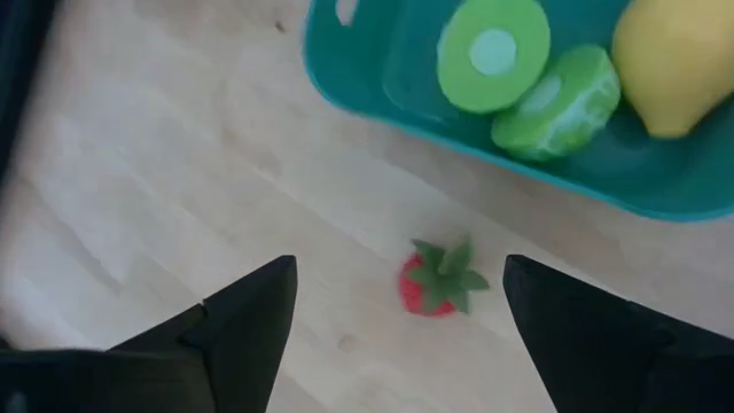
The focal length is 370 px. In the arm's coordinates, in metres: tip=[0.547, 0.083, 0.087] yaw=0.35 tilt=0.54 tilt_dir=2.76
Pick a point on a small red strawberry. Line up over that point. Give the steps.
Small red strawberry: pixel (437, 280)
Spot straight below the gripper: (447, 254)
Offset right in the picture: about -0.003 m
Offset up in the picture: about -0.011 m
Picture right, in the arm's axes = (cos(yaw), sin(yaw)) = (cos(0.35), sin(0.35)) = (0.939, 0.343)
Picture up, in the arm's axes = (-sin(yaw), cos(yaw)) = (-0.343, 0.939)
Move = offset right * picture right + offset up * picture up = -0.003 * (0.939, 0.343) + (-0.011) * (-0.343, 0.939) = (0.001, -0.011) m
Goal = tip + move = (0.547, 0.083) + (0.001, -0.011) = (0.548, 0.072) m
Length of the move = sqrt(0.001^2 + (-0.011)^2) = 0.011 m
Lined up already (within 0.02 m)? 0.011 < 0.02, so yes
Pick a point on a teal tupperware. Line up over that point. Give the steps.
Teal tupperware: pixel (661, 178)
Spot straight below the gripper: (447, 254)
Offset right in the picture: about 0.082 m
Offset up in the picture: about 0.032 m
Picture right, in the arm's axes = (cos(yaw), sin(yaw)) = (cos(0.35), sin(0.35)) = (0.939, 0.343)
Picture up, in the arm's axes = (-sin(yaw), cos(yaw)) = (-0.343, 0.939)
Move = offset right * picture right + offset up * picture up = 0.082 * (0.939, 0.343) + 0.032 * (-0.343, 0.939) = (0.066, 0.058) m
Goal = tip + move = (0.547, 0.083) + (0.066, 0.058) = (0.613, 0.141) m
Length of the move = sqrt(0.066^2 + 0.058^2) = 0.088 m
Lined up already (within 0.02 m)? 0.088 >= 0.02, so no
